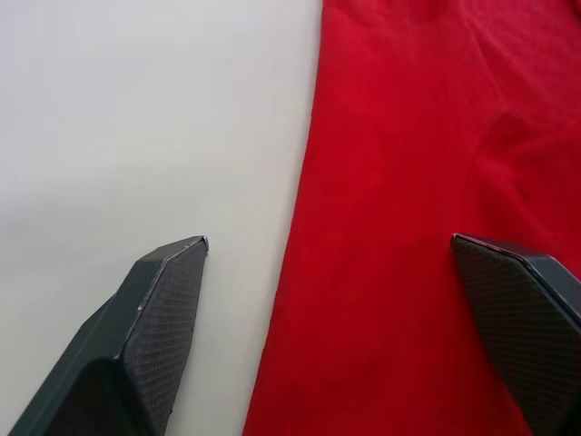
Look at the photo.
Prompt: Let me know the depth of the spot at (330, 76). Report lengths in inches. No need to be exact.
Response: 6 inches

Prompt: Roughly how far is the spot at (517, 166) from the spot at (238, 393) in the actual scene? Report lengths in inches. No need to be exact.
Response: 4 inches

Prompt: quick q: the spot at (398, 314) farther from cam than the spot at (517, 166)? True or false?
Response: false

